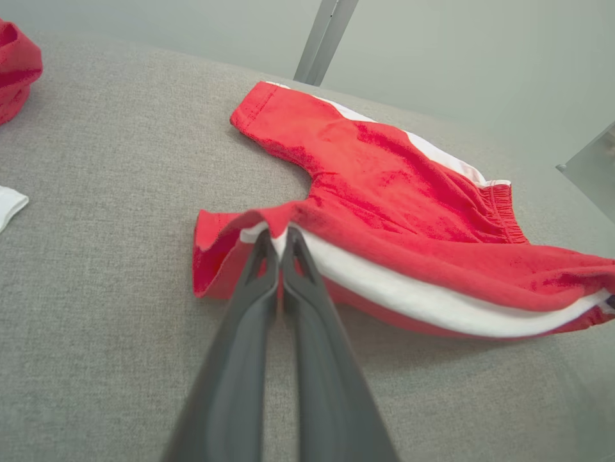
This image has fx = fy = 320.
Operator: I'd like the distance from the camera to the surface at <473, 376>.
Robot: ~23.6 centimeters
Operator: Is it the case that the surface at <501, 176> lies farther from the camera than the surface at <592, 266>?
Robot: yes
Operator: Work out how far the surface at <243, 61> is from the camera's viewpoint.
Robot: ~66.5 centimeters
